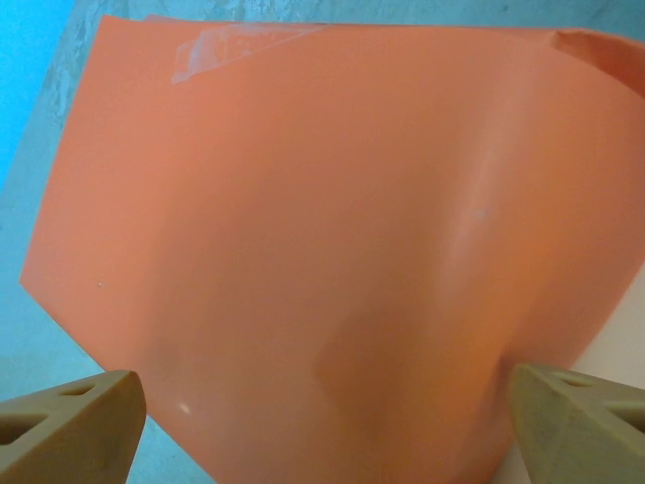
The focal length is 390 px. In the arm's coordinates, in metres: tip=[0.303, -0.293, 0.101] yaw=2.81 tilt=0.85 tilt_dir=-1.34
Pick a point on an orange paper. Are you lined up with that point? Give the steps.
Orange paper: pixel (320, 227)
Spot straight below the gripper: (341, 378)
Error right in the picture ≈ -0.005 m
Error up in the picture ≈ 0.041 m
Picture right, in the arm's axes = (cos(yaw), sin(yaw)) = (cos(2.81), sin(2.81)) = (-0.946, 0.326)
Picture up, in the arm's axes = (-sin(yaw), cos(yaw)) = (-0.326, -0.946)
Move = error right × picture right + error up × picture up = -0.005 × (-0.946, 0.326) + 0.041 × (-0.326, -0.946) = (-0.009, -0.040) m
Target = tip + move = (0.303, -0.293) + (-0.009, -0.040) = (0.294, -0.333) m
Length of the move = √((-0.009)² + (-0.040)²) = 0.041 m
Lined up (within 0.02 m)? 0.041 ≥ 0.02, so no
